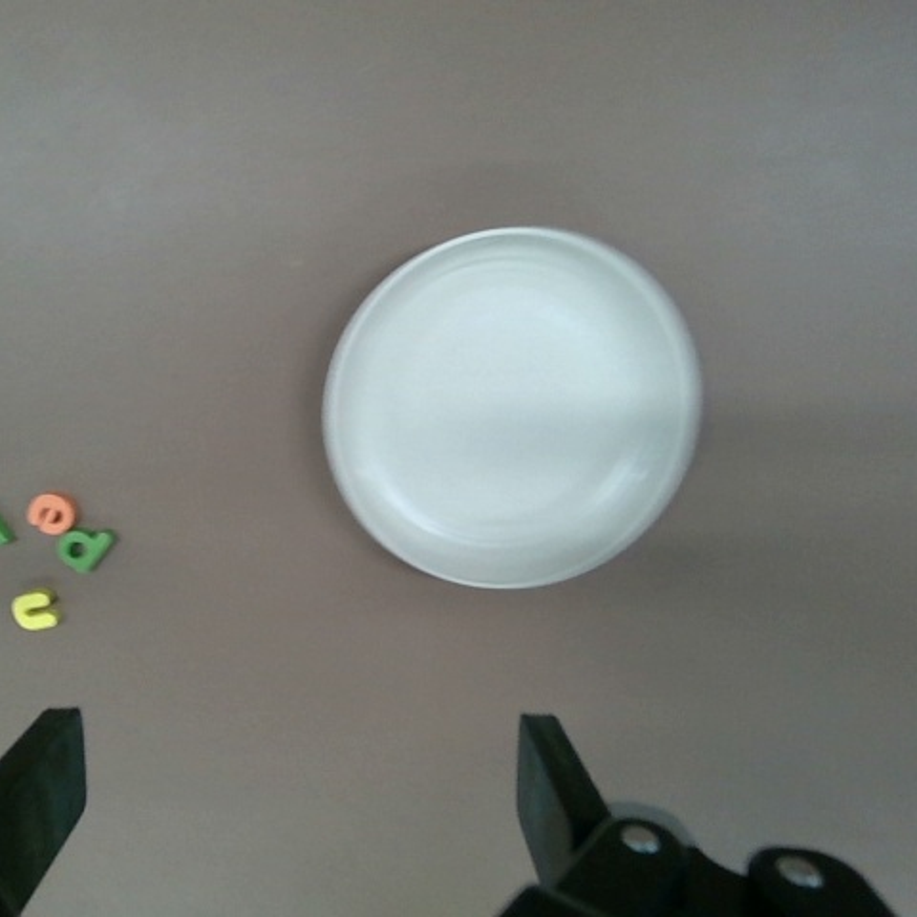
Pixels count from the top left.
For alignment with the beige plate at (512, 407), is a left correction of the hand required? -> no
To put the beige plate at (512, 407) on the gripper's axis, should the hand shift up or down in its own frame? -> up
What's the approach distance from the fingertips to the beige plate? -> 26.4 centimetres
